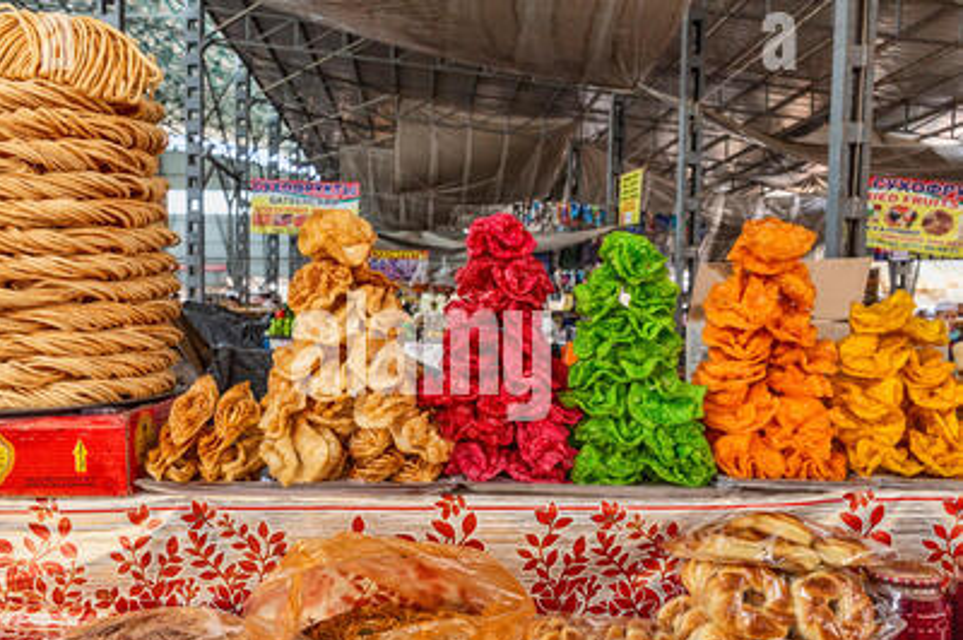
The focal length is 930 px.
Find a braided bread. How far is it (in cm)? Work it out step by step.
Pixel: (771, 544)
Edge pixels: (670, 542), (870, 549)
Size in pixels = √((870 - 670)² + (549 - 542)²) = 200 px
Real size ≈ 26.6 cm
Depth = focal length × real size / size in pixels = 930 × 26.6 / 200 = 123.7 cm
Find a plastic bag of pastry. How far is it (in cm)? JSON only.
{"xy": [391, 631], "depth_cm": 116.9}
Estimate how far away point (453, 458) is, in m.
1.49
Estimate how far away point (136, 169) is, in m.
1.48
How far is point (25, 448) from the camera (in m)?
1.41
